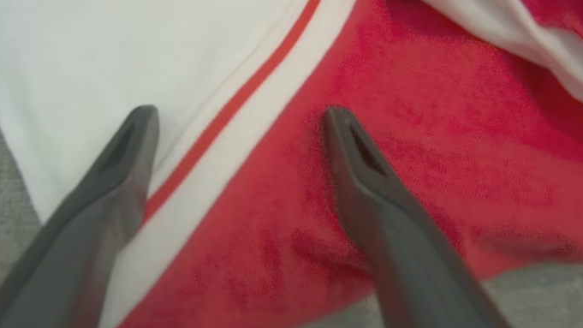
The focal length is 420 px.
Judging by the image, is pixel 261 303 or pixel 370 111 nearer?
pixel 261 303

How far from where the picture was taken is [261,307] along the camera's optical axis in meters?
0.10

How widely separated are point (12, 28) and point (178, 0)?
51 mm

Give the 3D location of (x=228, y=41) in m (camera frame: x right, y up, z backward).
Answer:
(-0.019, 0.037, -0.123)

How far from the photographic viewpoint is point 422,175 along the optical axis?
4.59 inches

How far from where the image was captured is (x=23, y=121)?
9.9 cm

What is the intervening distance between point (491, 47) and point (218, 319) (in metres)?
0.11

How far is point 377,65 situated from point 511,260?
0.06 metres

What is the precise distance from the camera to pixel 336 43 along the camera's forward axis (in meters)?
0.13

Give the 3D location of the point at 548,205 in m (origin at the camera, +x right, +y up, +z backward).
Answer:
(0.067, -0.010, -0.122)

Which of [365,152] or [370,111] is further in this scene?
[370,111]

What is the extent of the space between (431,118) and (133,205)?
85 mm

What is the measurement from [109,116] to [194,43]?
0.113 ft

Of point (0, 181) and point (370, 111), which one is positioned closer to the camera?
point (0, 181)

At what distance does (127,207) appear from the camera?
0.272ft

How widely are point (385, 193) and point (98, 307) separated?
5.7cm

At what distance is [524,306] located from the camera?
0.12 meters

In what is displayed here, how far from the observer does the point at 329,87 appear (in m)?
0.12

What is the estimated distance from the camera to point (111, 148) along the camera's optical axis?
0.09m

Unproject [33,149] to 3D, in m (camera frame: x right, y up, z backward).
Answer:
(-0.064, 0.003, -0.097)

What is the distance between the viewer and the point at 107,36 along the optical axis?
11.3cm
